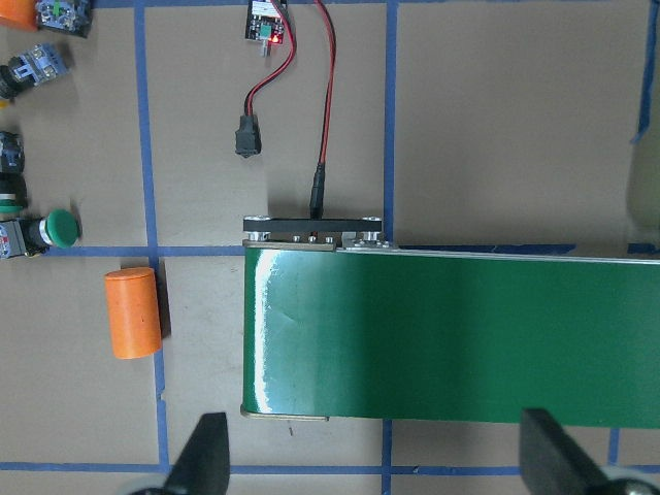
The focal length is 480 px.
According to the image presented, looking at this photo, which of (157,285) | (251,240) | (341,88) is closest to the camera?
(251,240)

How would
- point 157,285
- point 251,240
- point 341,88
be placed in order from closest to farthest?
point 251,240 < point 341,88 < point 157,285

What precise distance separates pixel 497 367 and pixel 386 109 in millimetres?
261

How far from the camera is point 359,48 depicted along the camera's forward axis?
45.8 centimetres

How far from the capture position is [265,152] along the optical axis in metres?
0.47

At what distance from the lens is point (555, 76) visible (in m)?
0.46

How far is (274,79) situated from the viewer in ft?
1.52

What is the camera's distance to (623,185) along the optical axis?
473mm

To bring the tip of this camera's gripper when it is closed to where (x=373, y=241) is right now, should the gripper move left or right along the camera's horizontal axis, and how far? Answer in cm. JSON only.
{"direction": "right", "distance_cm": 2.5}

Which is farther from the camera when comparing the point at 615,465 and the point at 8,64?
the point at 615,465

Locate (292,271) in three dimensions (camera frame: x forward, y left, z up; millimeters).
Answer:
(410, 35, -19)

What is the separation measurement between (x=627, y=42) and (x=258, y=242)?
39.8cm

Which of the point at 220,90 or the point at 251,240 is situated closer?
the point at 251,240

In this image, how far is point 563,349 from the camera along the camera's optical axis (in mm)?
415

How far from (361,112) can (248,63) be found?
119 millimetres

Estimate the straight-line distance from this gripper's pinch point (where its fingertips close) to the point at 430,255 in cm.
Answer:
26.5

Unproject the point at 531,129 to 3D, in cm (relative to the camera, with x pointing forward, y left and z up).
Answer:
(46.7, -19.4, 11.7)

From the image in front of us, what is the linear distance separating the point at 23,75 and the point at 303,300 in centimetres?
33.3

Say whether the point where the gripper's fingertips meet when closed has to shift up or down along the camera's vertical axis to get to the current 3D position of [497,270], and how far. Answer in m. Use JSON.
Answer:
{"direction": "up", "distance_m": 0.039}

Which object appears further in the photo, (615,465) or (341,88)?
(615,465)

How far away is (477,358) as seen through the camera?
41.7 centimetres

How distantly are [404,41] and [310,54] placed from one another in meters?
0.09

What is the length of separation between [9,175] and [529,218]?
20.49 inches

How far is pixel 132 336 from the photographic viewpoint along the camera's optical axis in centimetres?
45.5

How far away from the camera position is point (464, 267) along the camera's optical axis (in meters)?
0.41

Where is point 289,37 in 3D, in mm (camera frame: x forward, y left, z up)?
(456, 41, 202)

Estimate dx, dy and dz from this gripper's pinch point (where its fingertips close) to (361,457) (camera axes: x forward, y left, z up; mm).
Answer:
(354, -18, -166)
